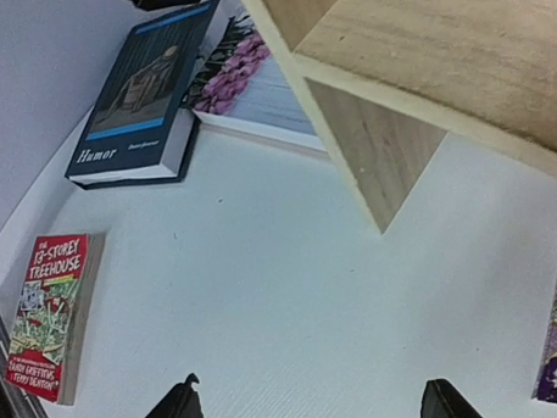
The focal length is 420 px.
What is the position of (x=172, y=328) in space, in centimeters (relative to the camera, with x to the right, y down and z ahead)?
(-10.3, 11.5, 38.7)

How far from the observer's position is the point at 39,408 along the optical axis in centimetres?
41.4

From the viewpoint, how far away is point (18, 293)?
0.507 metres

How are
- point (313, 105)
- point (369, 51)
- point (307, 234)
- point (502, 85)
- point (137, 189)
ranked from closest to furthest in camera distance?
point (502, 85) → point (369, 51) → point (313, 105) → point (307, 234) → point (137, 189)

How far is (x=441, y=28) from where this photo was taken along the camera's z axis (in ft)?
0.470

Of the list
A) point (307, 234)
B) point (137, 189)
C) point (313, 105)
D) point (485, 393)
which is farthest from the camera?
point (137, 189)

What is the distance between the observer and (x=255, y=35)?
458 millimetres

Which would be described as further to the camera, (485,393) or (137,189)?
(137,189)

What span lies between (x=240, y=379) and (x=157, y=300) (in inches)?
4.87

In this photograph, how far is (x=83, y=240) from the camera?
0.456 meters

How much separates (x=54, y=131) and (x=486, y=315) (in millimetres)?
630

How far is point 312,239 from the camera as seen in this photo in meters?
0.370

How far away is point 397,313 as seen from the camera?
313mm

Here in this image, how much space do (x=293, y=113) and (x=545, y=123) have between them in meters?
0.286

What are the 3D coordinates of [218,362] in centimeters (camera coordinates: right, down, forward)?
(-5.4, 13.6, 35.4)

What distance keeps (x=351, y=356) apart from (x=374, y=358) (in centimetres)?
1.9

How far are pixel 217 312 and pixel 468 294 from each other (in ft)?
0.718

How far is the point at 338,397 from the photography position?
0.302 metres

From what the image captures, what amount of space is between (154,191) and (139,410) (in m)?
0.241

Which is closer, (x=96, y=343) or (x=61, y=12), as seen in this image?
(x=96, y=343)

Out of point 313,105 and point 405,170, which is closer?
point 313,105

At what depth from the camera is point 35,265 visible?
0.486 metres

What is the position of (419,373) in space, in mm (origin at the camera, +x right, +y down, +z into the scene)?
(104, 125, 286)
